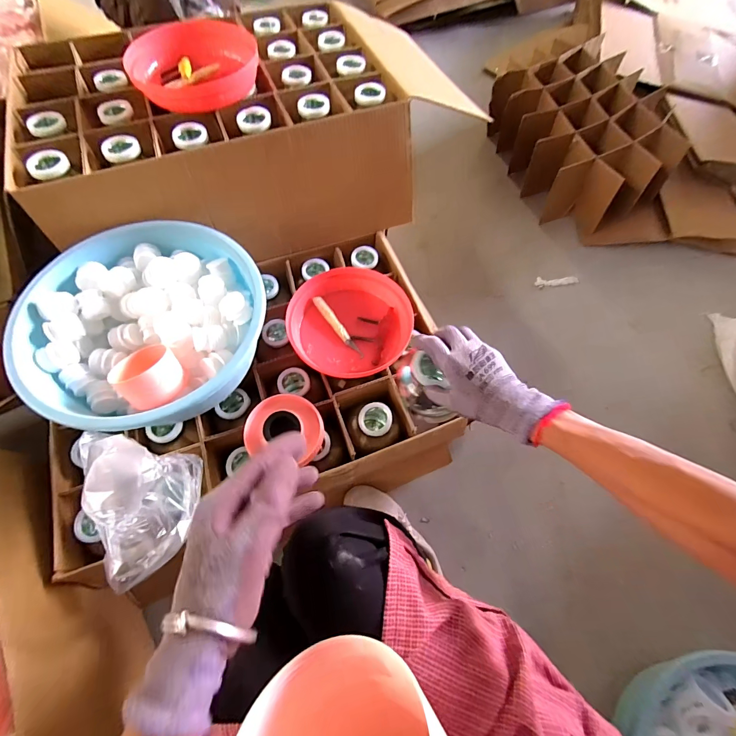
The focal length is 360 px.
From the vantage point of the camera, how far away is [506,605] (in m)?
0.772

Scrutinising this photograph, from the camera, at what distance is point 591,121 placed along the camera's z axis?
47.94 inches

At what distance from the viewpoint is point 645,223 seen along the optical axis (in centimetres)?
122.3

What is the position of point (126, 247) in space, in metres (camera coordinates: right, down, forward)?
(-0.421, -0.209, 0.634)

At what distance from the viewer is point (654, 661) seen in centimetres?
66.3

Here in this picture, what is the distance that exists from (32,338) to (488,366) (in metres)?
0.661

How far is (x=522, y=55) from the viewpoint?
1394mm

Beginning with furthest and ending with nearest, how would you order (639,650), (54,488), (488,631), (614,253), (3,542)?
1. (614,253)
2. (639,650)
3. (54,488)
4. (3,542)
5. (488,631)

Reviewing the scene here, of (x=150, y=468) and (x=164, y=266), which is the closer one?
(x=150, y=468)

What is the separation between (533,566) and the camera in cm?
77.7

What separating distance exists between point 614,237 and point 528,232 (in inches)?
10.71

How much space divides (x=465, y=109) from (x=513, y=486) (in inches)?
33.63

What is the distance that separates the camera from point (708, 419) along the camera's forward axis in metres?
1.055

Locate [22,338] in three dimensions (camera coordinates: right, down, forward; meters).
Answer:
(-0.515, -0.044, 0.542)

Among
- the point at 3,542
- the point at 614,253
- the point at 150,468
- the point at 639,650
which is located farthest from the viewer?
the point at 614,253

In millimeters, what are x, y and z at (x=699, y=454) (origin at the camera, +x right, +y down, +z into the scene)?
(985, 257, 1080)

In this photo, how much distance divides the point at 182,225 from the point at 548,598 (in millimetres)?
1014

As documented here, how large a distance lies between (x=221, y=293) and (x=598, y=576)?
894 mm

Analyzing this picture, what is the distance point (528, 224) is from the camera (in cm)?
128.6

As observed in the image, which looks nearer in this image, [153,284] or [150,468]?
[150,468]

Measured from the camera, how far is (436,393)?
1.434 feet

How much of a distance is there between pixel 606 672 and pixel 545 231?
1.201m
